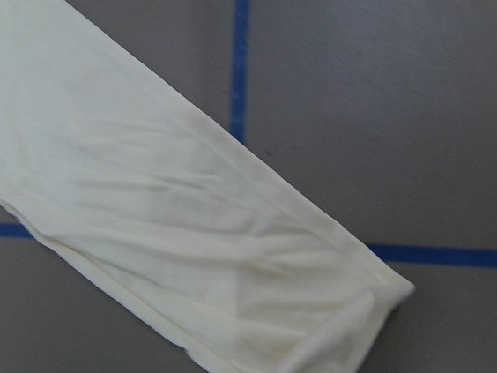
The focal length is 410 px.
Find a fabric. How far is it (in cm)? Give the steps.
Position in the image: (121, 177)
Edges: (81, 272), (205, 114)
Size in the image = √((205 − 81)² + (272 − 114)²) = 201 px
Physical size ≈ 13.5 cm
Distance from the camera = focal length × physical size ÷ size in the image = 410 × 13.5 ÷ 201 = 27.5 cm
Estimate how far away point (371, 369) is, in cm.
23.5
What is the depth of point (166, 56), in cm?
27.5
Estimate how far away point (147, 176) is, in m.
0.272
